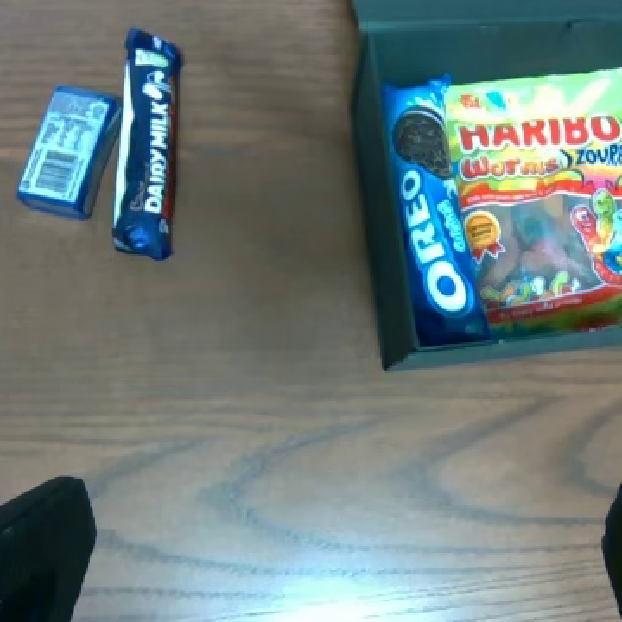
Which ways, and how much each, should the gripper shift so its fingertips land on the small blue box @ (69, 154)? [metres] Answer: 0.166 m to the left, then 0.010 m up, then 0.273 m forward
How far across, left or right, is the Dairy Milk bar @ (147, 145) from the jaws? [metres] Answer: 0.119 m to the left
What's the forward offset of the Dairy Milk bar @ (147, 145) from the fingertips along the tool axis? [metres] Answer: 0.277 m
